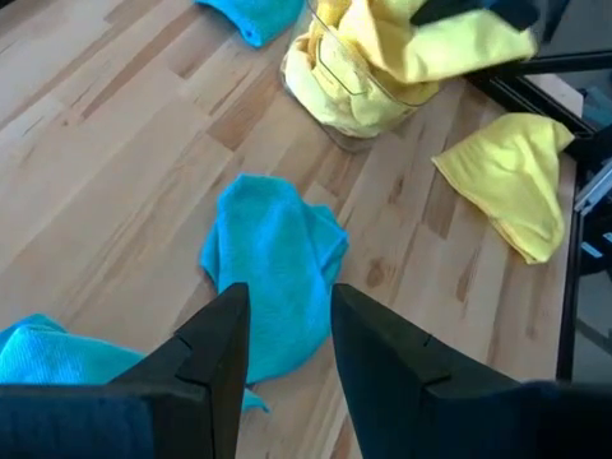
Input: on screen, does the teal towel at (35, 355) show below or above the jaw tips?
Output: below
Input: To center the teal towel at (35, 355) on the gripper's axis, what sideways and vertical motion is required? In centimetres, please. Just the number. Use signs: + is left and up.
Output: 15.0, -10.4
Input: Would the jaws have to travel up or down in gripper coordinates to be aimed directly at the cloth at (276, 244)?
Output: down
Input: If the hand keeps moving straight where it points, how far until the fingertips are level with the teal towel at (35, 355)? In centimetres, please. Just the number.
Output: 11.8
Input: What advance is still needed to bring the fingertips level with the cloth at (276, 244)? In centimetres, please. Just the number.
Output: 26.4
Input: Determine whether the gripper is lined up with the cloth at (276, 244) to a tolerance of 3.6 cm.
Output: no
